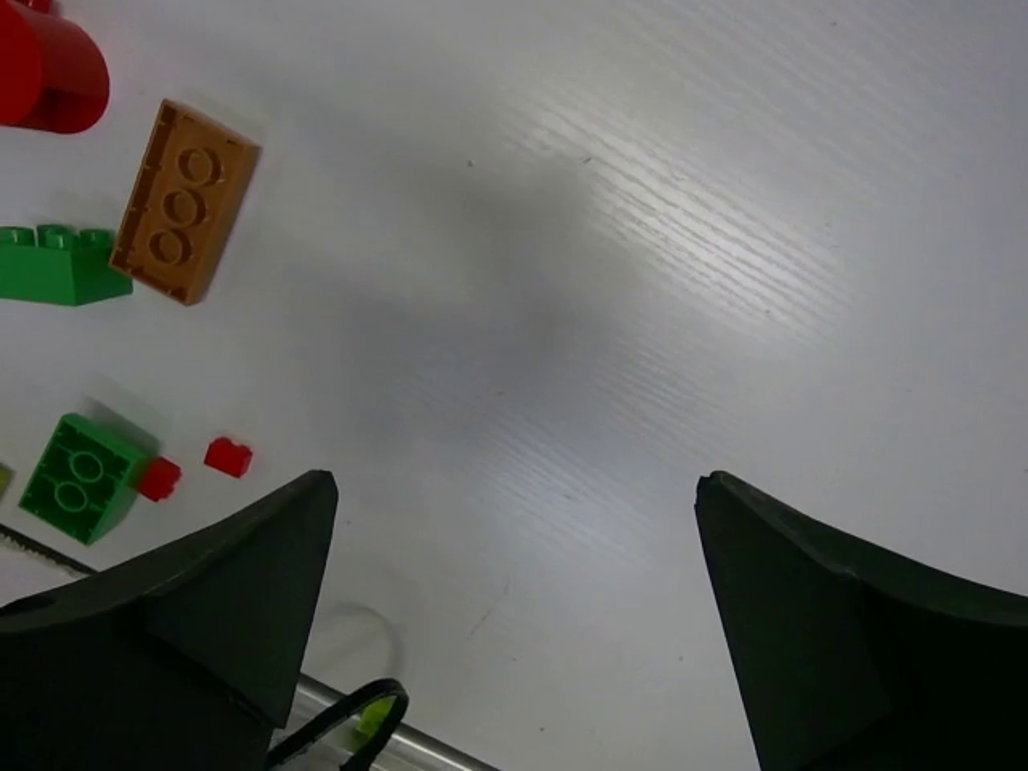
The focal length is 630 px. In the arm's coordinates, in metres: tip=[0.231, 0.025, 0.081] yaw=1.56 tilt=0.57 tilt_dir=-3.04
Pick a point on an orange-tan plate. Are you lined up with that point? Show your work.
Orange-tan plate: pixel (182, 201)
Where the gripper would land: (533, 375)
Gap right in the image ≈ -0.125 m
Gap up in the image ≈ 0.065 m
Image right, in the arm's axes = (cos(yaw), sin(yaw)) = (cos(1.56), sin(1.56)) = (0.011, 1.000)
Image up, in the arm's axes = (-sin(yaw), cos(yaw)) = (-1.000, 0.011)
Move = gap right × image right + gap up × image up = -0.125 × (0.011, 1.000) + 0.065 × (-1.000, 0.011) = (-0.066, -0.124) m
Goal = tip + move = (0.231, 0.025) + (-0.066, -0.124) = (0.165, -0.099) m
Length of the move = √((-0.066)² + (-0.124)²) = 0.140 m
Lined up (within 0.02 m)? 0.140 ≥ 0.02, so no
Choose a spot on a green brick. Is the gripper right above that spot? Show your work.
Green brick: pixel (81, 474)
Where the gripper would land: (533, 375)
Gap right in the image ≈ -0.176 m
Gap up in the image ≈ -0.037 m
Image right, in the arm's axes = (cos(yaw), sin(yaw)) = (cos(1.56), sin(1.56)) = (0.011, 1.000)
Image up, in the arm's axes = (-sin(yaw), cos(yaw)) = (-1.000, 0.011)
Move = gap right × image right + gap up × image up = -0.176 × (0.011, 1.000) + (-0.037) × (-1.000, 0.011) = (0.035, -0.176) m
Goal = tip + move = (0.231, 0.025) + (0.035, -0.176) = (0.266, -0.151) m
Length of the move = √(0.035² + (-0.176)²) = 0.179 m
Lined up (within 0.02 m)? 0.179 ≥ 0.02, so no
